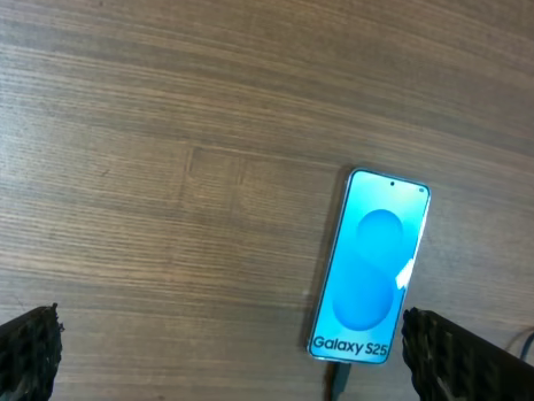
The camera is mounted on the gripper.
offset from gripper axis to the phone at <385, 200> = Right by 11.0 cm and down by 5.4 cm
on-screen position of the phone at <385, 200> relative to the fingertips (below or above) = Above
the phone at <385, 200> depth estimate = 27.9 cm
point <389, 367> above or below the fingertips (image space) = Below
